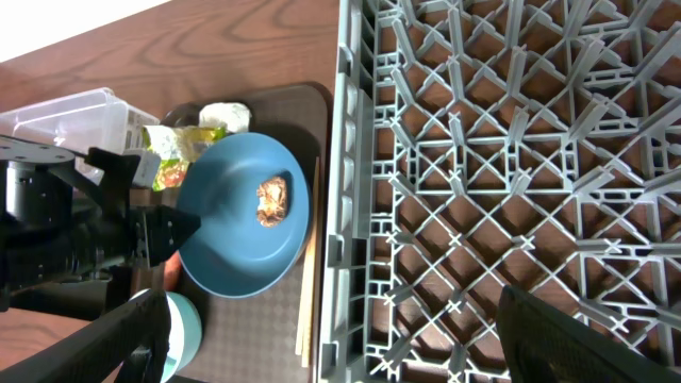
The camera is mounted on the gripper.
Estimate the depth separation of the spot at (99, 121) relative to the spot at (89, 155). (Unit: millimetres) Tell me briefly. Close to 228 millimeters.
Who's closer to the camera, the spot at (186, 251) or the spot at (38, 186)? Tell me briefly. The closer one is the spot at (38, 186).
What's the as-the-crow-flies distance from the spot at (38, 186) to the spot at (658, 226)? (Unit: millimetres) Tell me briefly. About 517 millimeters, straight-line.
